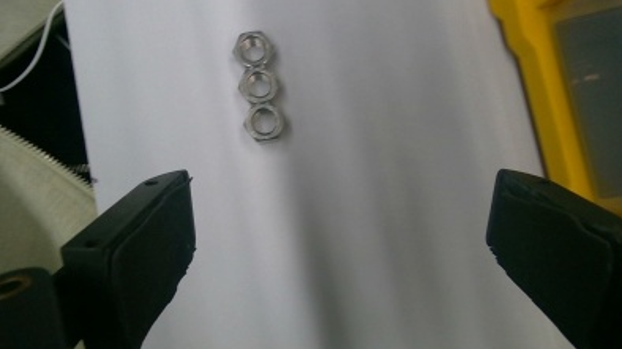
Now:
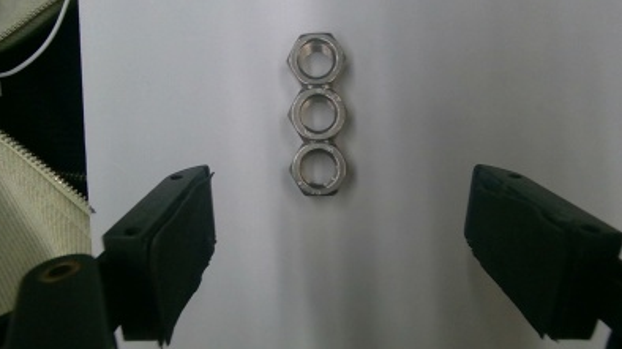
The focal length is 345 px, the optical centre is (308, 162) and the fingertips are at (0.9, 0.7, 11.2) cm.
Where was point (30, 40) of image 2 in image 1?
[19, 61]
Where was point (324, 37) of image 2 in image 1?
[256, 34]
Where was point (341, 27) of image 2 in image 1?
[268, 27]
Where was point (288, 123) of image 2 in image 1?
[238, 95]
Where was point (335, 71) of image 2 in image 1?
[267, 56]
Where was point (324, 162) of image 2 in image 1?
[267, 116]
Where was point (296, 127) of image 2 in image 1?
[244, 95]
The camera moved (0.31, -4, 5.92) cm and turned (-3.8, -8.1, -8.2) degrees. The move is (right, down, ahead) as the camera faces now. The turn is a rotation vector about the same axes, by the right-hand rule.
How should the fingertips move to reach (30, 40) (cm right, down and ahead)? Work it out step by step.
Same point in image 1: (19, 61)
Lens distortion: small
Without the rotation = (19, 61) rotated by (3.8, 8.1, 8.2) degrees = (105, 12)
Disparity in x = 105 - 30 = 75 px
Pixels from centre = 105 - 308 = -203 px
Depth = (focal length · move right - pixels from centre · move ahead) / disparity = (345 · 0.31 - (-203) · 5.92) / 75 = (106.95 - (-1201.76)) / 75 = 1308.71 / 75 = 17.4 cm
Right of the camera ≈ -14.2 cm
Down from the camera ≈ -6.3 cm
Offset = (right, down, depth) - fingertips = (-14.2, -6.3, 17.4) - (0.9, 0.7, 11.2) = (-15.1, -7.0, 6.2) cm
Between the fingers? no
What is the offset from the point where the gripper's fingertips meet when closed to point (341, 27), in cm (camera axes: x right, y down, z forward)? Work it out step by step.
Same point in image 1: (268, 27)
Lens distortion: small
Without the rotation = (268, 27) rotated by (3.8, 8.1, 8.2) degrees = (338, -1)
Disparity in y = -1 - 27 = -28 px
Pixels from centre = -1 - 162 = -163 px
Depth = (focal length · move down - pixels from centre · move ahead) / disparity = (345 · (-4) - (-163) · 5.92) / (-28) = (-1380 - (-964.96)) / (-28) = -415.04 / (-28) = 14.8 cm
Right of the camera = (x - centre x) · depth / focal length = (341 - 308) · 14.8 / 345 = 1.4 cm
Down from the camera = (y - centre y) · depth / focal length = (27 - 162) · 14.8 / 345 = -5.8 cm
Offset = (right, down, depth) - fingertips = (1.4, -5.8, 14.8) - (0.9, 0.7, 11.2) = (0.5, -6.5, 3.6) cm
Between the fingers? no
